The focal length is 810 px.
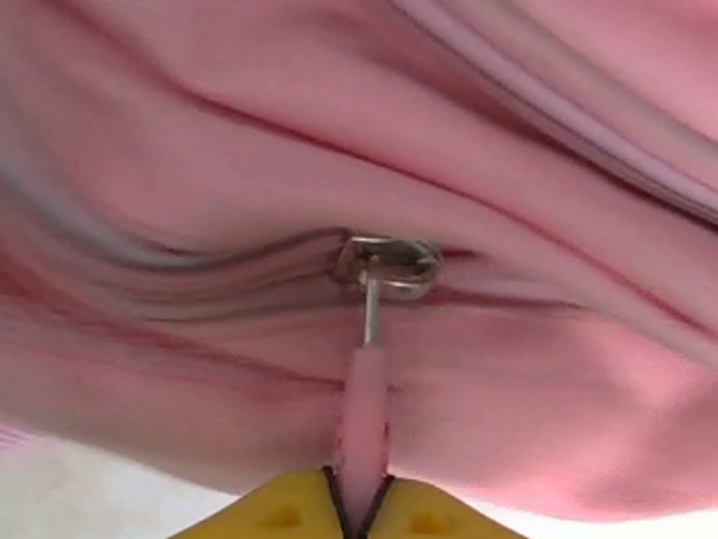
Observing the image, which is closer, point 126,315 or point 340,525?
point 340,525

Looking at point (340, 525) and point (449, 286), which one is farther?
point (449, 286)

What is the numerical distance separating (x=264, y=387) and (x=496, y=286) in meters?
0.041

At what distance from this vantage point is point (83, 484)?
15.0 cm

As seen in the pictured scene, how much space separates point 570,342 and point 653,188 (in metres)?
0.029

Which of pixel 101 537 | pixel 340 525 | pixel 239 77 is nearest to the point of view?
pixel 340 525

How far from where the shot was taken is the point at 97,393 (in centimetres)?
13.5

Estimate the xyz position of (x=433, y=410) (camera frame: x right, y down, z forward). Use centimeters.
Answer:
(1.2, 2.3, 13.2)

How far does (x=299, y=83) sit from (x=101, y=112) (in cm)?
3.1

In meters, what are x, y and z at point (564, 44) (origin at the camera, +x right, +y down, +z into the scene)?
(0.030, -0.033, 0.116)

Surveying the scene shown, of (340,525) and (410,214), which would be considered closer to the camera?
(340,525)

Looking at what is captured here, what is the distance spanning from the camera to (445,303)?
0.436ft

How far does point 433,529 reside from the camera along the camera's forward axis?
8.1cm

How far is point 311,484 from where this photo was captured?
8.9 cm

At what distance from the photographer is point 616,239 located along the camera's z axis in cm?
12.2

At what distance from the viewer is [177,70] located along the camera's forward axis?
116 mm

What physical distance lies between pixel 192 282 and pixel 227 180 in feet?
0.066

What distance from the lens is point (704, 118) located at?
0.397ft

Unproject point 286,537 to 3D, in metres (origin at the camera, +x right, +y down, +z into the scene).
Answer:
(-0.007, 0.025, 0.078)

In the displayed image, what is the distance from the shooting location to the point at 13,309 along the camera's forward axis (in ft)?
0.445

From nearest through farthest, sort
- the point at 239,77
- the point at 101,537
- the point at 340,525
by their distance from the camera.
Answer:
the point at 340,525 → the point at 239,77 → the point at 101,537

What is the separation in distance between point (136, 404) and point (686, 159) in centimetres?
9.4
